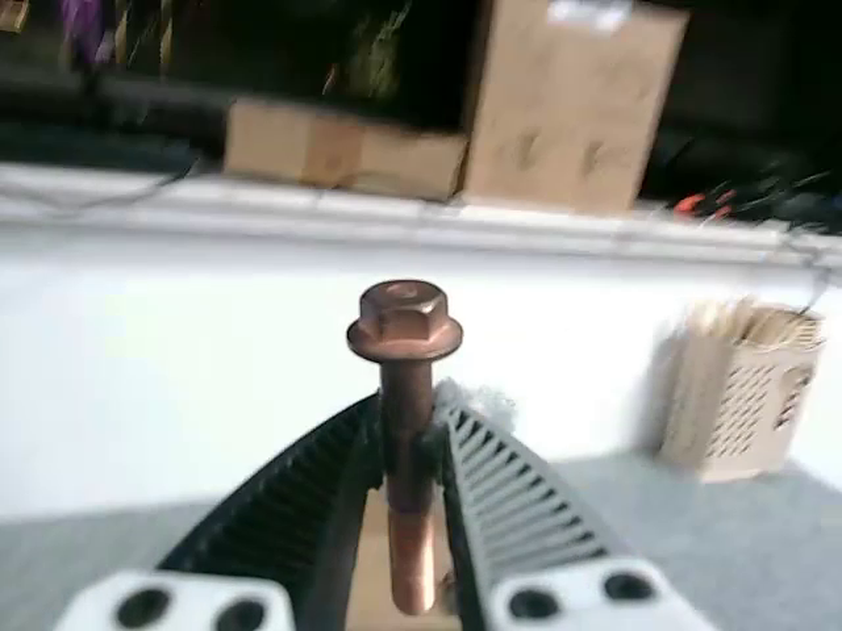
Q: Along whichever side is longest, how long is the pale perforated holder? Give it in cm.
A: 19.1 cm
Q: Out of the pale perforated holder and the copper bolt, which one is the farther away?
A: The pale perforated holder
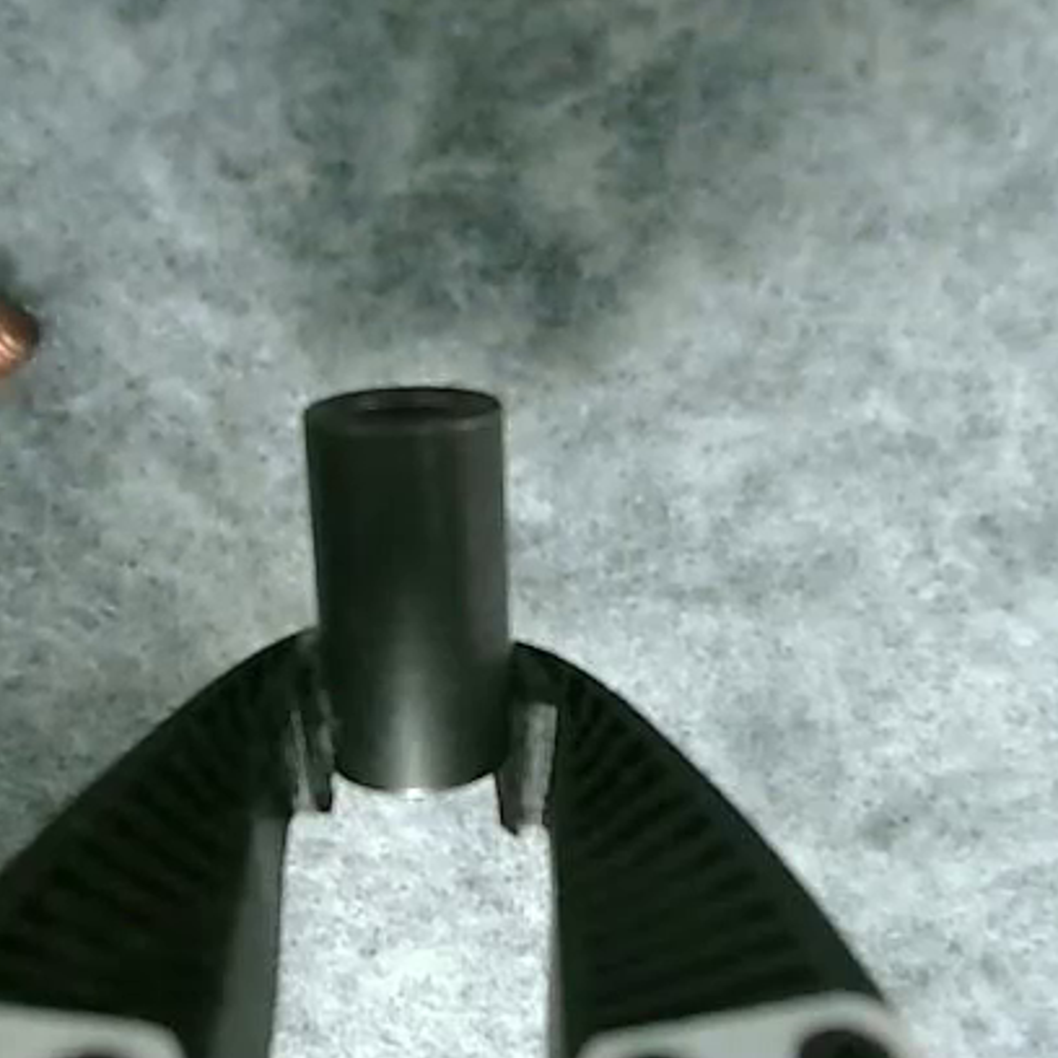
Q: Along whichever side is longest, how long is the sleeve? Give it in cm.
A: 4.0 cm
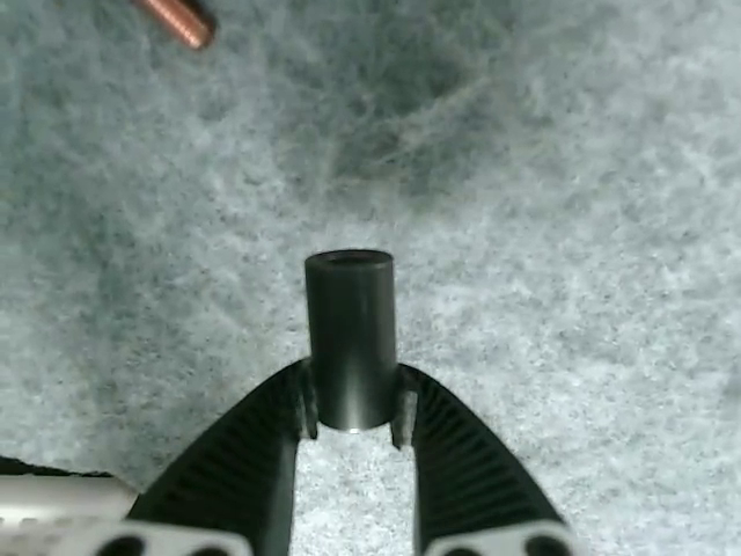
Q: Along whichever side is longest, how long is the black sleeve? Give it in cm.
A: 4.0 cm
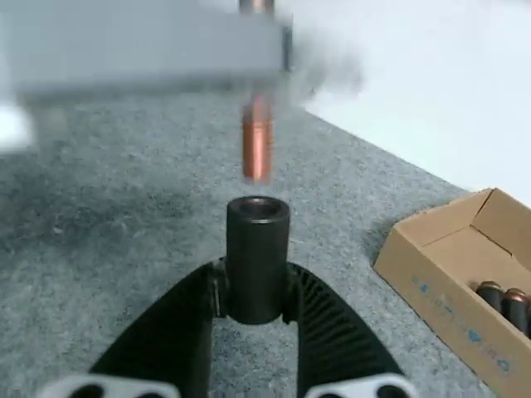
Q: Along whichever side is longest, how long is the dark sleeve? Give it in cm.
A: 4.1 cm
